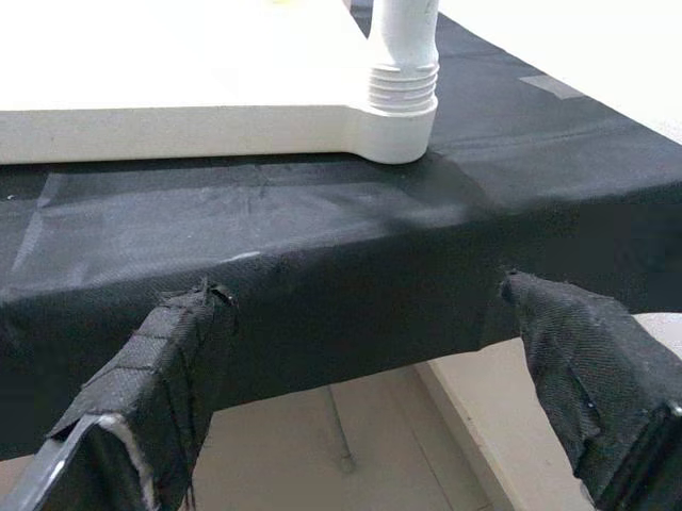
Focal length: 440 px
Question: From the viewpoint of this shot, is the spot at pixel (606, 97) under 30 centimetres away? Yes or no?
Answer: no

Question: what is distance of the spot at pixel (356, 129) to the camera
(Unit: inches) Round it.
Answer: Roughly 11 inches from the viewpoint.

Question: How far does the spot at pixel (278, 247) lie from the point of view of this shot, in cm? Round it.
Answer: It's about 22 centimetres away.

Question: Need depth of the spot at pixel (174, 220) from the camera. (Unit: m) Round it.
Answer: Somewhere near 0.23 metres.

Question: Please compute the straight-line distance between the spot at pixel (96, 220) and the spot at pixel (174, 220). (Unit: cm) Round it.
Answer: Looks like 4 centimetres.

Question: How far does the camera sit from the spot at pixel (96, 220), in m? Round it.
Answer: Estimated at 0.23 metres.

